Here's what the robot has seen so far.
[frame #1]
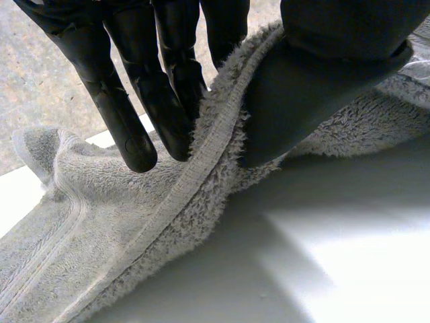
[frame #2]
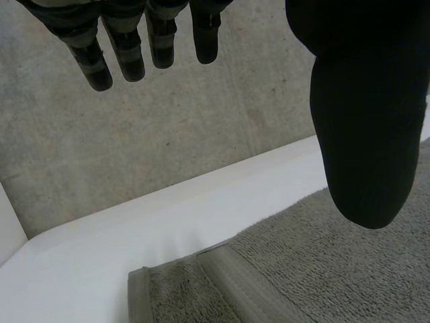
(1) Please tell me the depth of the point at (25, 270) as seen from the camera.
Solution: 393mm
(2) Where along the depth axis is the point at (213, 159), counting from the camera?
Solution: 679mm
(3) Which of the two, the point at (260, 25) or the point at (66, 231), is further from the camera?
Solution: the point at (260, 25)
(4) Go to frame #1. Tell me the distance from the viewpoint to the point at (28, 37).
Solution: 552mm
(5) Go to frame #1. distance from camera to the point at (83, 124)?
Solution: 640mm
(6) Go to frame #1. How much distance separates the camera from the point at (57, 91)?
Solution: 599mm
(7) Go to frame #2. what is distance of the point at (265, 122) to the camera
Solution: 705mm
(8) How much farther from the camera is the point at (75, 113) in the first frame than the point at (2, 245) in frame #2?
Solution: 144mm
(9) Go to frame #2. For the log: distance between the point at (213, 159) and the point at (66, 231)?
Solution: 361mm
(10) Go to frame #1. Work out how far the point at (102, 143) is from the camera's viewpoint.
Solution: 588mm
